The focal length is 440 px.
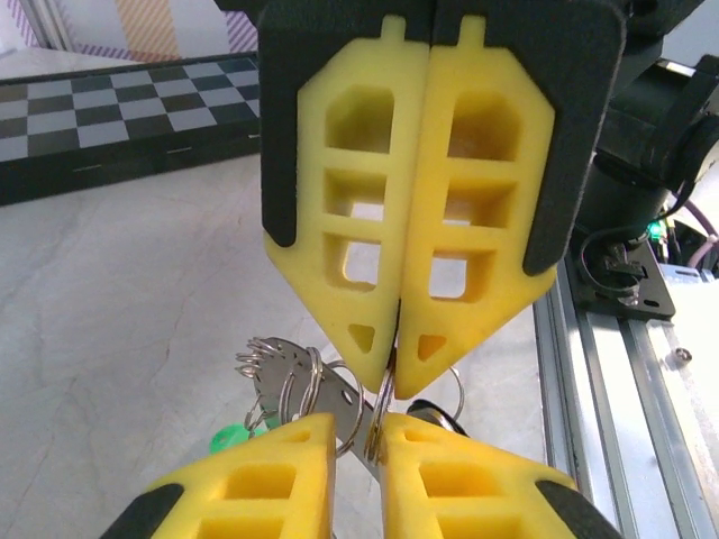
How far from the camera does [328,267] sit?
3.20 inches

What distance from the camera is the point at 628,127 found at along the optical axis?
0.29 meters

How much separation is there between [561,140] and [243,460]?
0.07 meters

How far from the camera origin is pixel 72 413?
0.812 ft

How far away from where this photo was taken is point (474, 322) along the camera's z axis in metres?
0.08

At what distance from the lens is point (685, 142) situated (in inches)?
10.98

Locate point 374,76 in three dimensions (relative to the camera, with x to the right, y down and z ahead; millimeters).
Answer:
(3, -29, 66)

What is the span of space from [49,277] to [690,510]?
42.5cm

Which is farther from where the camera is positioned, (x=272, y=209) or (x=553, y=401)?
(x=553, y=401)

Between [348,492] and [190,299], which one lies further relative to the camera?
[190,299]

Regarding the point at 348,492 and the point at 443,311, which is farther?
the point at 348,492

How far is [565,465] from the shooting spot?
0.24 meters

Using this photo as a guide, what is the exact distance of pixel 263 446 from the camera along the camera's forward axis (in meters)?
0.08

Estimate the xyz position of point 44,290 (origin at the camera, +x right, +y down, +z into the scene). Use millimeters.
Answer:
(-221, 14, 312)

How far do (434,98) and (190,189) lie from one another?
385 millimetres

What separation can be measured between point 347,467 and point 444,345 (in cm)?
18.0

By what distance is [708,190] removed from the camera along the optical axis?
45.5cm
